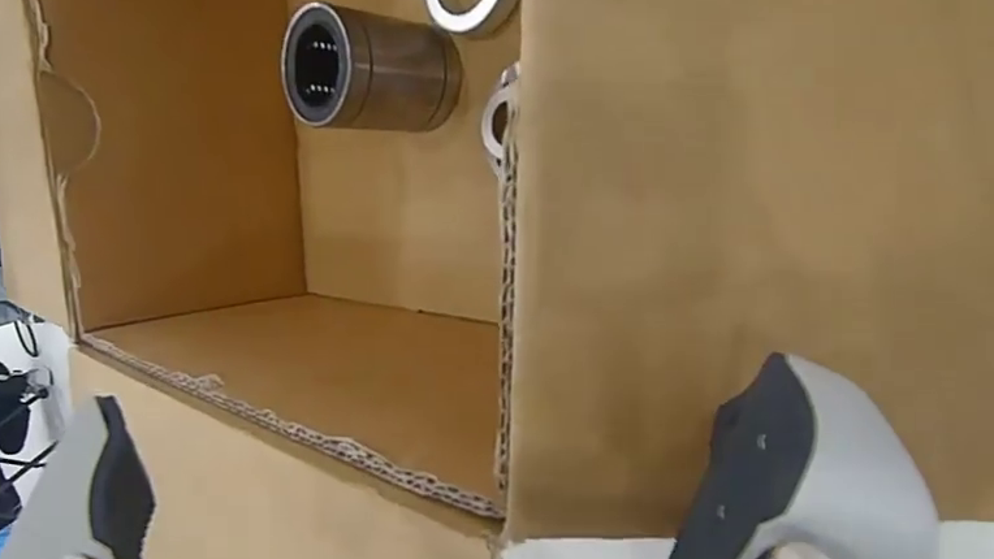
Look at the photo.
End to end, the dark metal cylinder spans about 8.3 centimeters.
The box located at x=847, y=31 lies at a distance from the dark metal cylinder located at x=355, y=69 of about 19.2 centimeters.
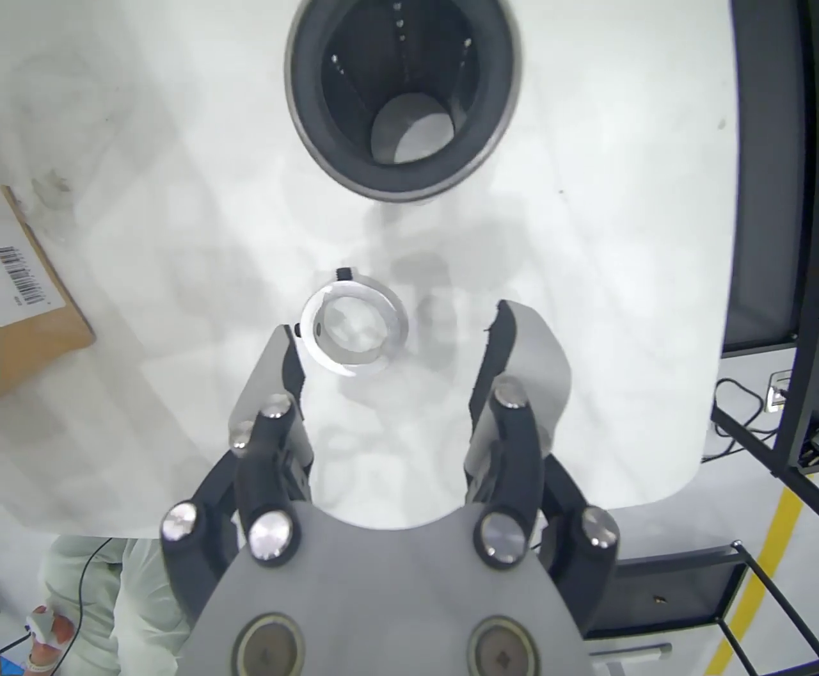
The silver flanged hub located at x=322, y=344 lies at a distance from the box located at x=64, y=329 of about 14.8 centimeters.
